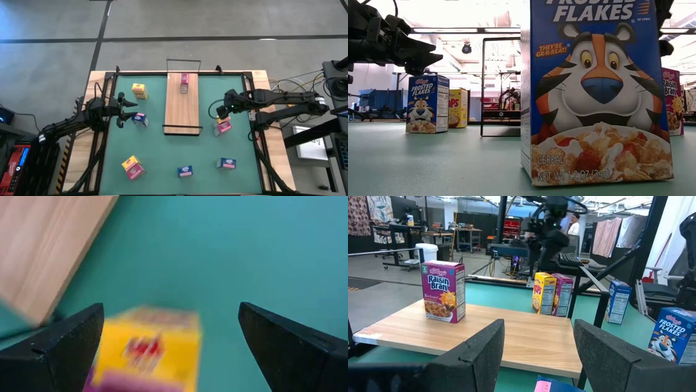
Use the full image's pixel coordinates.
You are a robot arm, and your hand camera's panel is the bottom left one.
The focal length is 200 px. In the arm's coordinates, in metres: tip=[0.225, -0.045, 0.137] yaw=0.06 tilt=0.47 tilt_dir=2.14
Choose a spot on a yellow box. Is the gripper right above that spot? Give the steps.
Yellow box: pixel (145, 349)
Where the gripper would land: (195, 300)
Offset right in the picture: about -0.022 m
Offset up in the picture: about -0.024 m
Picture right, in the arm's axes = (cos(yaw), sin(yaw)) = (cos(0.06), sin(0.06)) = (0.998, 0.060)
Picture up, in the arm's axes = (-sin(yaw), cos(yaw)) = (-0.060, 0.998)
Move = offset right * picture right + offset up * picture up = -0.022 * (0.998, 0.060) + (-0.024) * (-0.060, 0.998) = (-0.021, -0.025) m
Goal = tip + move = (0.225, -0.045) + (-0.021, -0.025) = (0.204, -0.070) m
Distance to move = sqrt((-0.021)^2 + (-0.025)^2) = 0.033 m
Lined up (within 0.02 m)? 0.033 >= 0.02, so no
